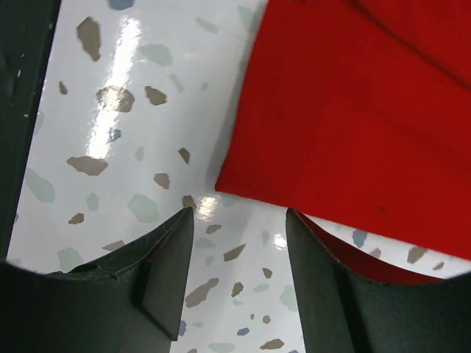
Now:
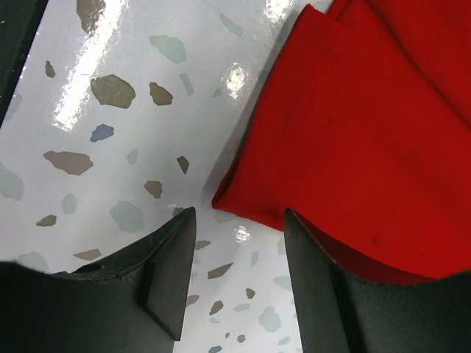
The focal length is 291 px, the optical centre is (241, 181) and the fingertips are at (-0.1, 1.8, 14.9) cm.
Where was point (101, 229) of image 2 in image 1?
[122, 222]
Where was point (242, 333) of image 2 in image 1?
[266, 314]
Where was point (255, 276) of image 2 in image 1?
[269, 256]
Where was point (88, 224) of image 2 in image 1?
[111, 218]
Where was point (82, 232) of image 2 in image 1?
[106, 226]
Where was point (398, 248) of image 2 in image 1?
[408, 211]
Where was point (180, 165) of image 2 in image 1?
[182, 156]
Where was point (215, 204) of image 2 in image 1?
[218, 187]
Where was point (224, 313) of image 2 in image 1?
[245, 294]
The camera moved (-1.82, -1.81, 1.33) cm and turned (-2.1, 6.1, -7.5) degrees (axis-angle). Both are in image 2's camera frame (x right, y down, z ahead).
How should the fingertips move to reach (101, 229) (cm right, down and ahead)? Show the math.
Match in image 1: (122, 222)
Lens distortion: small
With the camera's turn undone = (122, 222) rotated by (2.1, -6.1, 7.5) degrees = (81, 194)
Shift in y = 194 - 229 = -35 px
Pixels from centre = 194 - 181 = 13 px
Depth = (focal length · move down - pixels from centre · move ahead) / shift = (291 · (-1.81) - 13 · 1.33) / (-35) = (-526.71 - 17.29) / (-35) = -544 / (-35) = 15.5 cm
Right of the camera = (x - centre x) · depth / focal length = (101 - 241) · 15.5 / 291 = -7.5 cm
Down from the camera = (y - centre y) · depth / focal length = (229 - 181) · 15.5 / 291 = 2.6 cm
Offset = (right, down, depth) - fingertips = (-7.5, 2.6, 15.5) - (-0.1, 1.8, 14.9) = (-7.4, 0.8, 0.6) cm
Is that point where the fingertips would close? no
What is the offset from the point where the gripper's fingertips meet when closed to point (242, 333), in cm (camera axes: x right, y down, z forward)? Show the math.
Match in image 1: (266, 314)
Lens distortion: small
With the camera's turn undone = (266, 314) rotated by (2.1, -6.1, 7.5) degrees = (218, 301)
Shift in y = 301 - 333 = -32 px
Pixels from centre = 301 - 181 = 120 px
Depth = (focal length · move down - pixels from centre · move ahead) / shift = (291 · (-1.81) - 120 · 1.33) / (-32) = (-526.71 - 159.6) / (-32) = -686.31 / (-32) = 21.4 cm
Right of the camera ≈ 0.1 cm
Down from the camera ≈ 11.3 cm
Offset = (right, down, depth) - fingertips = (0.1, 11.3, 21.4) - (-0.1, 1.8, 14.9) = (0.2, 9.5, 6.5) cm
Is that point where the fingertips would close? no
